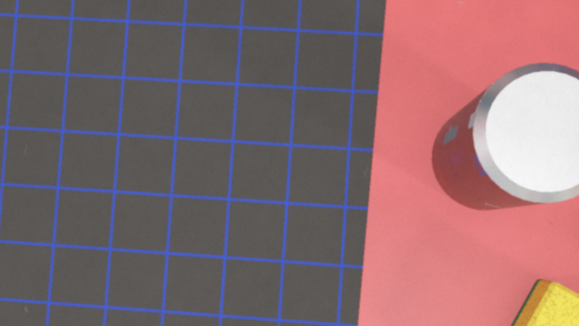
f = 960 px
> distance from camera to the can at 527,140?
361 millimetres
> Say the depth of the surface at 374,209.
494 millimetres
> Compute the norm of the vector from the can at 527,140 to the surface at 374,209.
144 millimetres
> distance from the surface at 473,106 to the surface at 561,81?
35 millimetres
> how far is it the surface at 469,88 to the surface at 488,109
137 millimetres
